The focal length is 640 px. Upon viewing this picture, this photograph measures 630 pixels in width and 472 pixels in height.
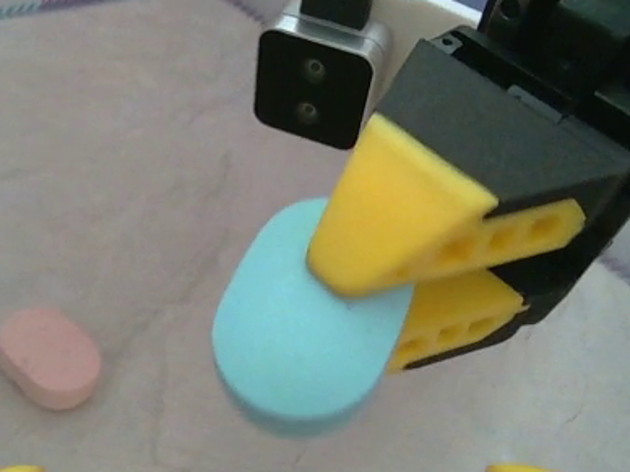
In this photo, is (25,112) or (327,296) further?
(25,112)

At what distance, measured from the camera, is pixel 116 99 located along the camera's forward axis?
54.8 centimetres

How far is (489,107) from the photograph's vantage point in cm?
14.9

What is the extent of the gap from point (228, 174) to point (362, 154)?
0.398 meters

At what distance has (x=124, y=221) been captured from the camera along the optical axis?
0.444 metres

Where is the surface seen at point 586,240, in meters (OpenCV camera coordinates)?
(0.076, 0.002, 0.185)

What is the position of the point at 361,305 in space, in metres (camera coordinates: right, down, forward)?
(0.010, 0.016, 0.143)

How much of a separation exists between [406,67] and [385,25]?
0.067 metres

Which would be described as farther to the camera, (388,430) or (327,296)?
(388,430)

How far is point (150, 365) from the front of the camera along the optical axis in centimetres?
36.6

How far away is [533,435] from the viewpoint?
17.63 inches

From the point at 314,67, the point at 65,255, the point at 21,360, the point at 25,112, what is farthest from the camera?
the point at 25,112

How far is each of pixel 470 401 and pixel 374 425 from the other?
3.38 inches

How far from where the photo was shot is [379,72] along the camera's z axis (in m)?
0.215

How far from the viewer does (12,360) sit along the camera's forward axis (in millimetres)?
308

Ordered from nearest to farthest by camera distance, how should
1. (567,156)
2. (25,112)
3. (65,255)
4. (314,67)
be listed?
(567,156) → (314,67) → (65,255) → (25,112)

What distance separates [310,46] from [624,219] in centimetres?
10.7

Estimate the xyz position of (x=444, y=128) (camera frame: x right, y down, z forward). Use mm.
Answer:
(28, -23, 144)

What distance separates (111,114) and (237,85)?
157 mm

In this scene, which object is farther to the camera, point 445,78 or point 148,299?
point 148,299

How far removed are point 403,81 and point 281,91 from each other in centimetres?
8.1

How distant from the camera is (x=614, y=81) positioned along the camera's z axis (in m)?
0.168

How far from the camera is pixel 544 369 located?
0.505 metres
